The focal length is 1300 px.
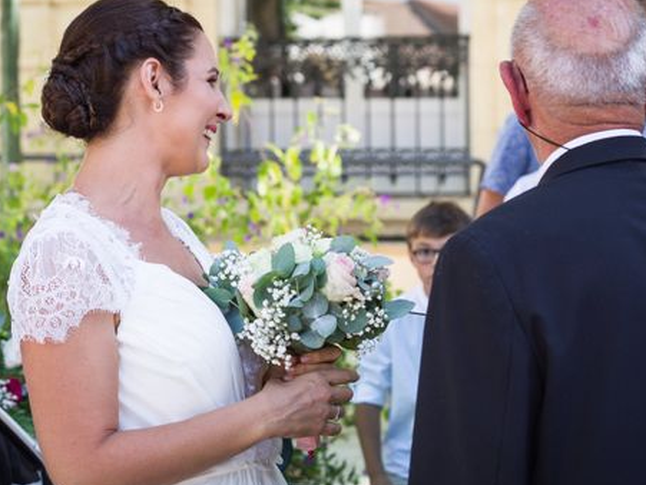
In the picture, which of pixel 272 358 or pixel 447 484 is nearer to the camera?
pixel 447 484

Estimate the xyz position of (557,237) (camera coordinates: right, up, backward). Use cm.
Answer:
(34, 1, -188)

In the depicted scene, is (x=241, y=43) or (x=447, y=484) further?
(x=241, y=43)

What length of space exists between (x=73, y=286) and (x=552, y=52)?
3.02ft

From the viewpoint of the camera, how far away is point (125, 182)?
8.35ft

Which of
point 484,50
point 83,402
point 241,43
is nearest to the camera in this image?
point 83,402

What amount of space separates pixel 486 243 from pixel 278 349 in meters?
0.66

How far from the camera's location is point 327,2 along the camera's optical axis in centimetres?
1207

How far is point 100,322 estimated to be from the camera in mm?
2306

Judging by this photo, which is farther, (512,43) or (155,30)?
(155,30)

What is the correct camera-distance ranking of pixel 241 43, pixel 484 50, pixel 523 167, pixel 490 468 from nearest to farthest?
1. pixel 490 468
2. pixel 523 167
3. pixel 241 43
4. pixel 484 50

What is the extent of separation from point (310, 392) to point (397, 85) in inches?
369

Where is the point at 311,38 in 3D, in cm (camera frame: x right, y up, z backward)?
(-10, 185, -1178)

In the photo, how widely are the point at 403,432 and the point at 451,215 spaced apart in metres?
1.43

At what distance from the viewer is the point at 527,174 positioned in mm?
4905

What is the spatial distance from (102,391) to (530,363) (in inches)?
32.0

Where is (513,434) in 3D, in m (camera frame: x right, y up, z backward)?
(0.27, -0.27, -1.84)

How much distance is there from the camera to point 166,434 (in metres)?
2.32

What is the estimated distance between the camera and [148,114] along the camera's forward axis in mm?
2529

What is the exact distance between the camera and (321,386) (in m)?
2.50

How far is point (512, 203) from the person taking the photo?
1.96 metres

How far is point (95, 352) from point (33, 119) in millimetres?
7336

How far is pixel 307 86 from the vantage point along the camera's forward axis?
1176 cm
